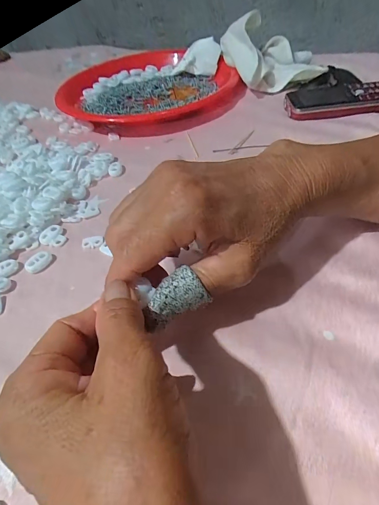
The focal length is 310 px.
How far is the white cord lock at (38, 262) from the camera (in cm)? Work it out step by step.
Endpoints: (27, 271), (50, 253)
True size ≈ 2.5 cm
Apparent size = sqrt((50 - 27)^2 + (271 - 253)^2) = 29 px
Depth = focal length * true size / apparent size = 310 * 2.5 / 29 = 26.7 cm
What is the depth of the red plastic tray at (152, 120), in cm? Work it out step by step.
Endpoints: (55, 104), (243, 83)
True size ≈ 27.3 cm
Apparent size = sqrt((243 - 55)^2 + (104 - 83)^2) = 189 px
Depth = focal length * true size / apparent size = 310 * 27.3 / 189 = 44.8 cm
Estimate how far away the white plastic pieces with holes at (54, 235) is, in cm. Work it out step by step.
Endpoints: (38, 238), (67, 239)
True size ≈ 2.5 cm
Apparent size = sqrt((67 - 38)^2 + (239 - 238)^2) = 29 px
Depth = focal length * true size / apparent size = 310 * 2.5 / 29 = 26.7 cm
